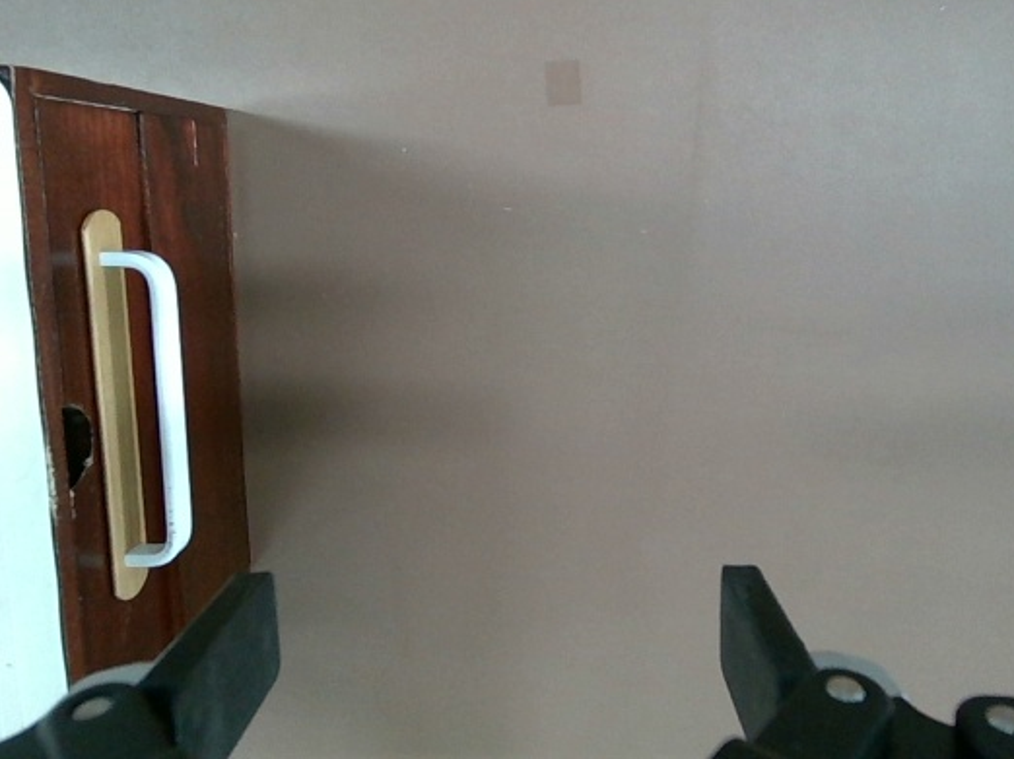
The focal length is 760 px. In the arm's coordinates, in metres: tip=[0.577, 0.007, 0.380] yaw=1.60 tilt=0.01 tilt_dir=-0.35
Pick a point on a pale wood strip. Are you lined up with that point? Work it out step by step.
Pale wood strip: pixel (107, 412)
Going straight down, the gripper lands at: (530, 286)
Gap right in the picture: about -0.211 m
Gap up in the picture: about -0.037 m
Picture right, in the arm's axes = (cos(yaw), sin(yaw)) = (cos(1.60), sin(1.60)) = (-0.029, 1.000)
Picture up, in the arm's axes = (-sin(yaw), cos(yaw)) = (-1.000, -0.029)
Move = gap right * picture right + gap up * picture up = -0.211 * (-0.029, 1.000) + (-0.037) * (-1.000, -0.029) = (0.043, -0.210) m
Goal = tip + move = (0.577, 0.007) + (0.043, -0.210) = (0.620, -0.203) m
Distance to move = sqrt(0.043^2 + (-0.210)^2) = 0.214 m
Lined up (within 0.02 m)? 0.214 >= 0.02, so no
